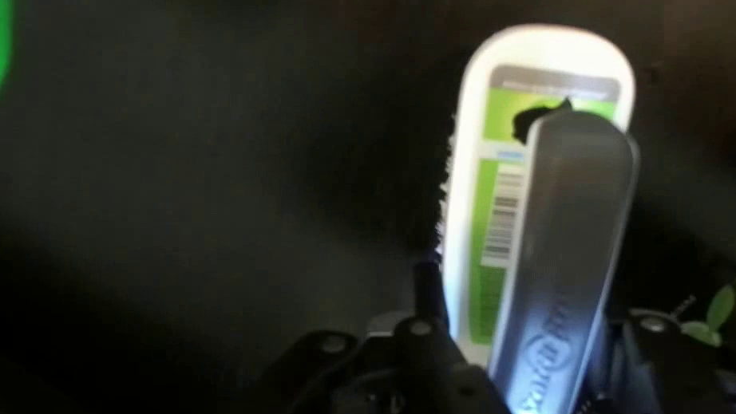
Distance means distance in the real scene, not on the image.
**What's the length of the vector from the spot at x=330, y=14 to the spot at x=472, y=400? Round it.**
Approx. 10 centimetres

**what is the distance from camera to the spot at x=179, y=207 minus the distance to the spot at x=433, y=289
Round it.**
Approx. 3 centimetres

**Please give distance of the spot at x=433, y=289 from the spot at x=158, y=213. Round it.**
Approx. 8 centimetres

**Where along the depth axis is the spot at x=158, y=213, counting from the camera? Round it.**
Approx. 17 centimetres

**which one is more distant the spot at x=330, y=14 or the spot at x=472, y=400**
The spot at x=330, y=14

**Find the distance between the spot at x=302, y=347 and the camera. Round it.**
Approx. 12 centimetres

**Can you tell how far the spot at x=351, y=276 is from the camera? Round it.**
Approx. 18 centimetres

